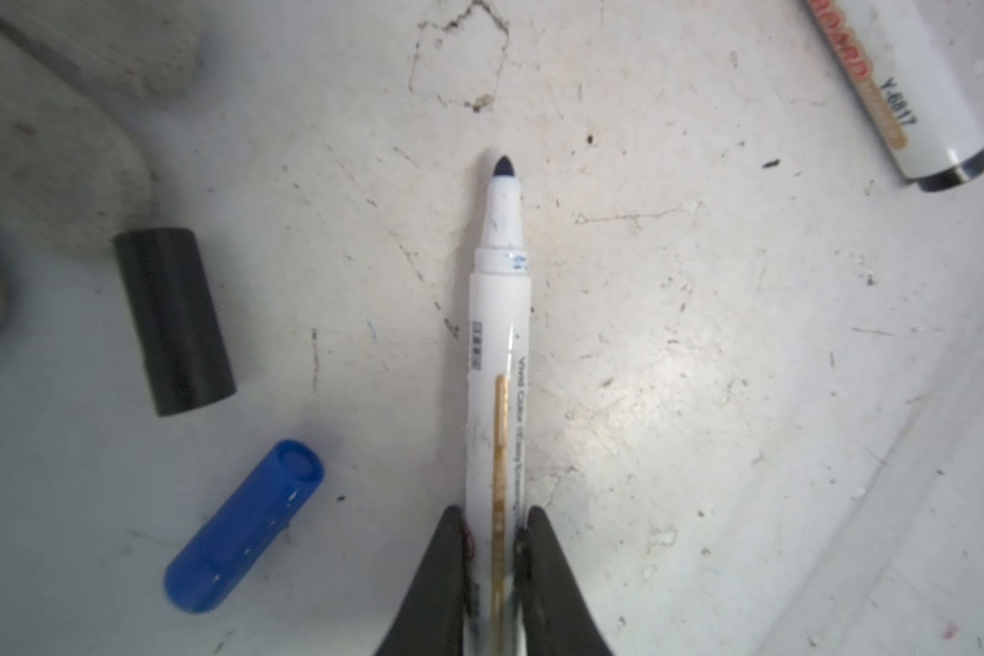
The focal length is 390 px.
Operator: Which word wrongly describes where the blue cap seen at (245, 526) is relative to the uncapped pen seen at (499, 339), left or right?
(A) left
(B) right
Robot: B
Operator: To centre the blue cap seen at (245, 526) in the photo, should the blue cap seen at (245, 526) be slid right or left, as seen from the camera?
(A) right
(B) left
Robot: A
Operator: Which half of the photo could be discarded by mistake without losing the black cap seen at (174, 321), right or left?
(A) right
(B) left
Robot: A
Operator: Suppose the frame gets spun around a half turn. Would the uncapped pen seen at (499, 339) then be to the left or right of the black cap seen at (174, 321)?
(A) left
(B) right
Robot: A
